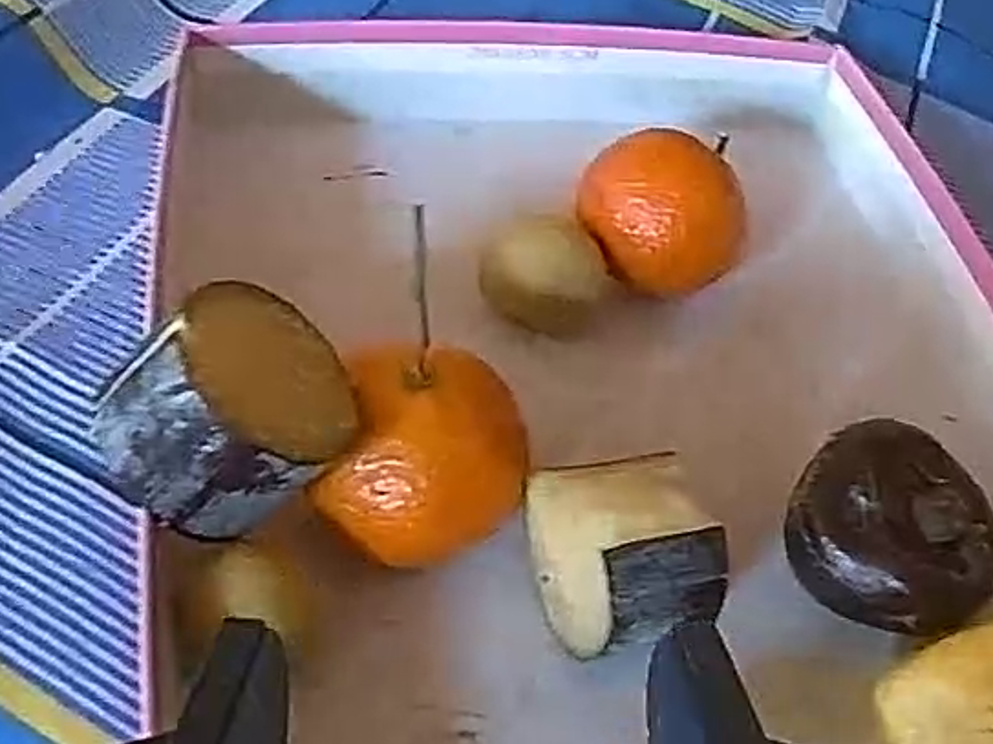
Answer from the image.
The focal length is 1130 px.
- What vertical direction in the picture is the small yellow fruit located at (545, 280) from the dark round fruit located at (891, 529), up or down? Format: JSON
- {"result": "up"}
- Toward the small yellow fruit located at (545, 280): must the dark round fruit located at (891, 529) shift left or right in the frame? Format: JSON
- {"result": "left"}
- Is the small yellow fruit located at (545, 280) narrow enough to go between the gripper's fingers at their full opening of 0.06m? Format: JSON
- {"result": true}
